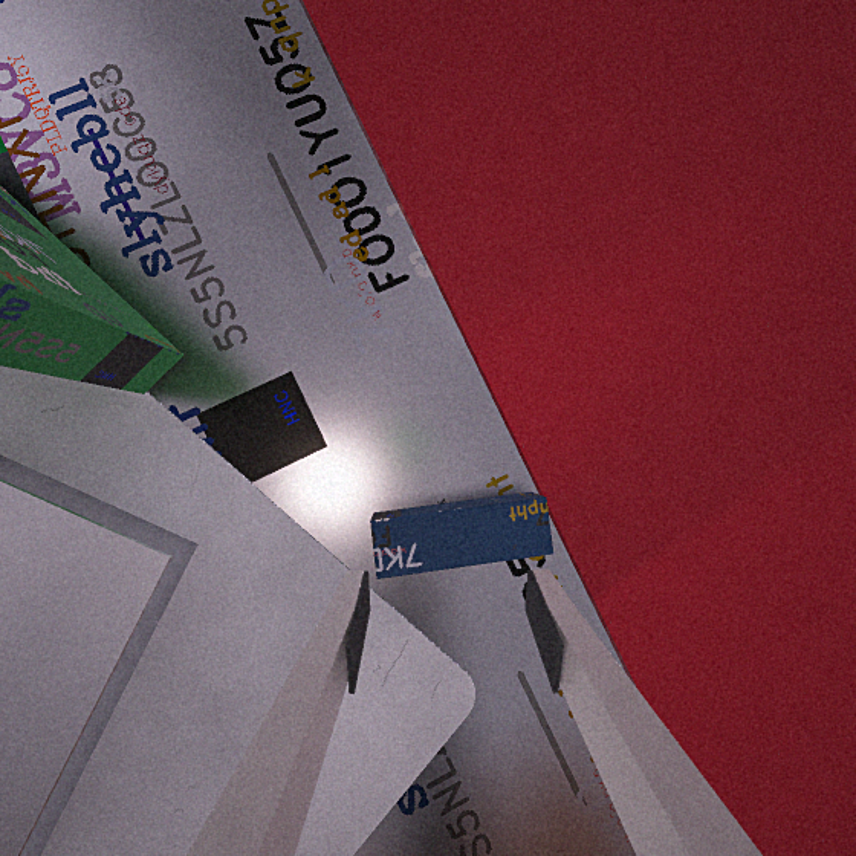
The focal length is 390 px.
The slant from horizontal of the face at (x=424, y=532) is 0°.
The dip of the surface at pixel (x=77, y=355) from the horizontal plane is 90°.
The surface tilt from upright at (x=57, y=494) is 1°.
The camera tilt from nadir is 4°.
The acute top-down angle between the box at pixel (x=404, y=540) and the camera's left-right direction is 7°.
